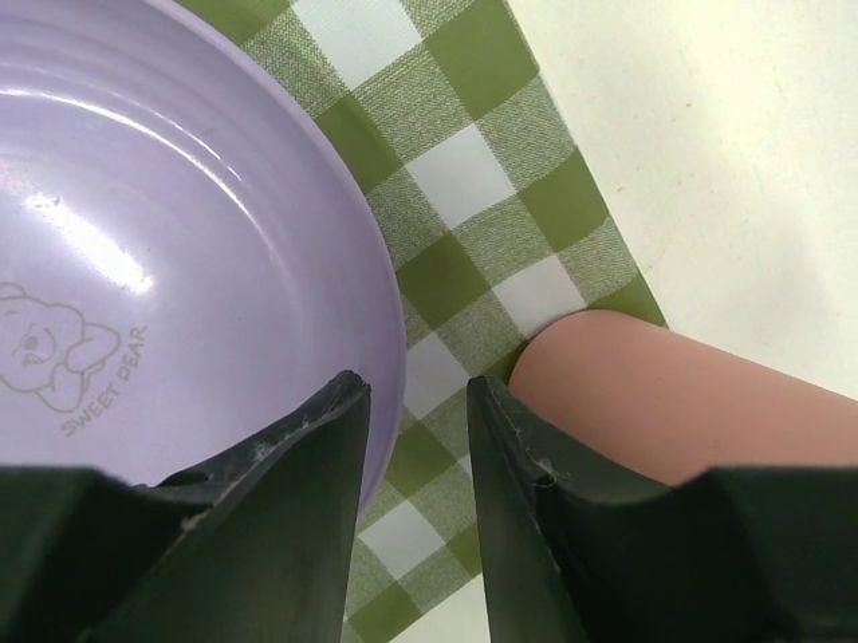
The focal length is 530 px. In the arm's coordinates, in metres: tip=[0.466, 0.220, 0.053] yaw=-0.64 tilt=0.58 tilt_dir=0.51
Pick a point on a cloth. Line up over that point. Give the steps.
Cloth: pixel (424, 90)
Going straight down, the gripper lands at: (405, 363)
Offset right in the picture ≈ 0.008 m
Offset up in the picture ≈ 0.078 m
Picture right, in the arm's axes = (cos(yaw), sin(yaw)) = (cos(-0.64), sin(-0.64)) = (0.802, -0.597)
Picture up, in the arm's axes = (-sin(yaw), cos(yaw)) = (0.597, 0.802)
Move = offset right * picture right + offset up * picture up = 0.008 * (0.802, -0.597) + 0.078 * (0.597, 0.802) = (0.053, 0.058) m
New position = tip + move = (0.466, 0.220) + (0.053, 0.058) = (0.519, 0.278) m
Distance to move = sqrt(0.053^2 + 0.058^2) = 0.079 m
Lined up to begin with (within 0.02 m)? 0.079 >= 0.02, so no
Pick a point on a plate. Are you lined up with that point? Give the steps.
Plate: pixel (197, 271)
Going straight down, the gripper lands at: (405, 363)
Offset right in the picture ≈ -0.057 m
Offset up in the picture ≈ 0.030 m
Picture right, in the arm's axes = (cos(yaw), sin(yaw)) = (cos(-0.64), sin(-0.64)) = (0.802, -0.597)
Picture up, in the arm's axes = (-sin(yaw), cos(yaw)) = (0.597, 0.802)
Move = offset right * picture right + offset up * picture up = -0.057 * (0.802, -0.597) + 0.030 * (0.597, 0.802) = (-0.028, 0.058) m
New position = tip + move = (0.466, 0.220) + (-0.028, 0.058) = (0.438, 0.278) m
Distance to move = sqrt((-0.028)^2 + 0.058^2) = 0.064 m
Lined up (within 0.02 m)? 0.064 >= 0.02, so no
